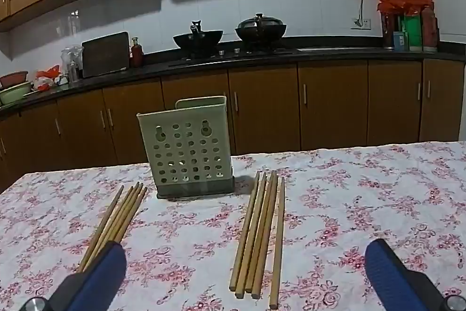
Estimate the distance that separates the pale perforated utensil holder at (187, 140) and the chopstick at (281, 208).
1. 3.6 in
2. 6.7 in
2

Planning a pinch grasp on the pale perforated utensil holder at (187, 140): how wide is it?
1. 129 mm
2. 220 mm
1

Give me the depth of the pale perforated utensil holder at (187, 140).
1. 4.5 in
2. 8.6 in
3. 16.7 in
3

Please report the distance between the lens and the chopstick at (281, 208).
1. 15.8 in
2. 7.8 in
1

